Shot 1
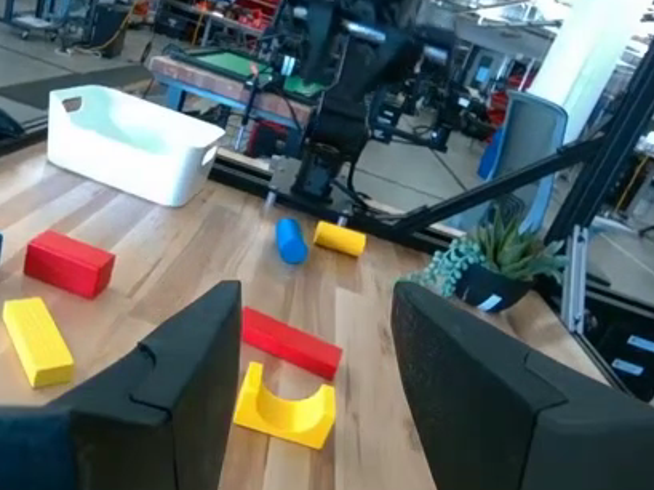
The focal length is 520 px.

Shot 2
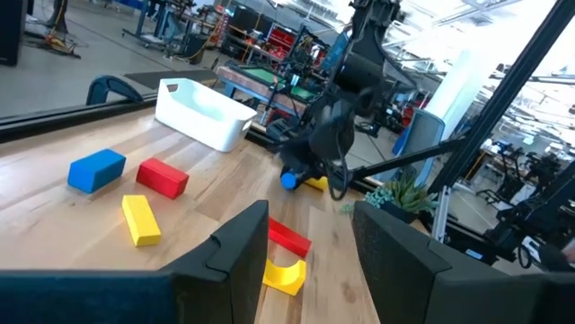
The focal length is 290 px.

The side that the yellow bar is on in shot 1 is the left.
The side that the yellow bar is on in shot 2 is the left.
